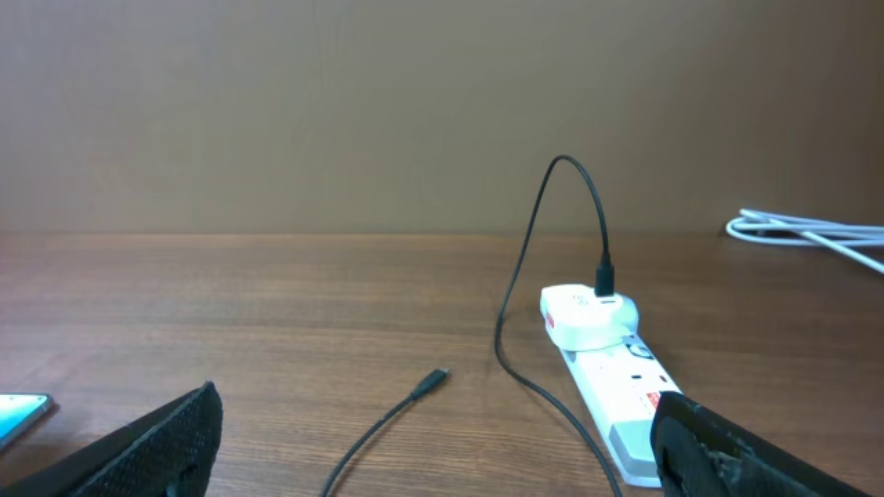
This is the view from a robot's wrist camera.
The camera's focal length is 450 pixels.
Prompt: How far away is the phone at pixel (35, 406) from the hand's fingertips?
Response: 16.3in

